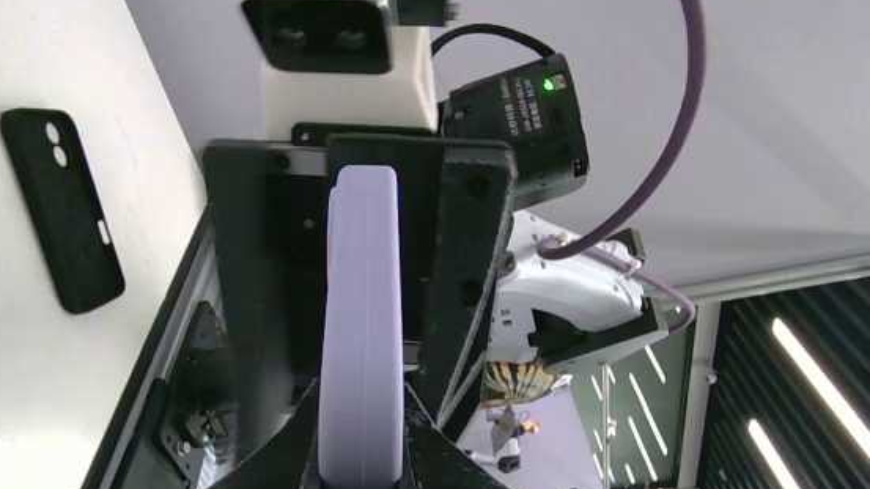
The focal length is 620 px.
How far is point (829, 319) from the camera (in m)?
3.235
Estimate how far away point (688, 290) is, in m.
0.896
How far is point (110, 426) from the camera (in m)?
0.478
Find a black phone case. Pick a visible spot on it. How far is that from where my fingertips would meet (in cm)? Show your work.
Where the fingertips would meet: pixel (363, 390), depth ≈ 14.9 cm
Black phone case: pixel (60, 195), depth ≈ 45.3 cm
Forward = object depth - fingertip depth = 45.3 - 14.9 = 30.4 cm
Right of the fingertips ≈ -22.7 cm
Down from the fingertips ≈ -10.8 cm
Total distance = √(forward² + right² + down²) = √(30.4² + (-22.7)² + (-10.8)²) = 39.4 cm
